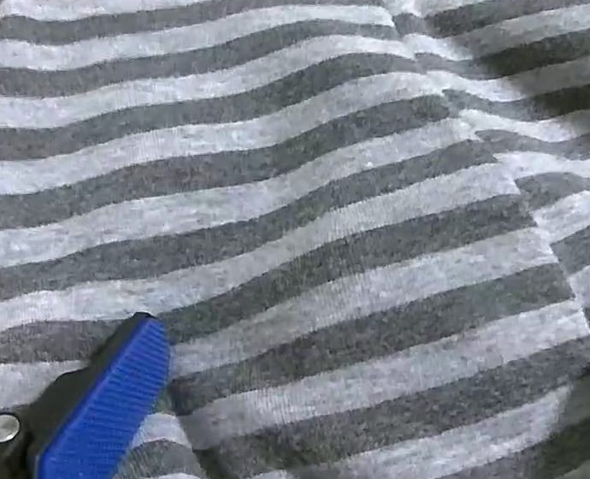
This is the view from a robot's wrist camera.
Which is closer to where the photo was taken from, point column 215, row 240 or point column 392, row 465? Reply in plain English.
Point column 392, row 465 sits closer.
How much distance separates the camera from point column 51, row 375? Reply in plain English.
Close to 10.2 cm.
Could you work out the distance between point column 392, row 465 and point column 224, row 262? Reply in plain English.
Just about 5.7 cm.
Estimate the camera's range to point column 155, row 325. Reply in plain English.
Around 10.8 cm.
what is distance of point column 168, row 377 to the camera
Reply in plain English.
Maybe 11.3 cm.
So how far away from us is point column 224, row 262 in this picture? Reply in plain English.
Close to 11.8 cm.
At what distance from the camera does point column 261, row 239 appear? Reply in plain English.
Close to 11.8 cm.
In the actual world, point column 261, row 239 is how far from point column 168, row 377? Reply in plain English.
That's roughly 3.8 cm.
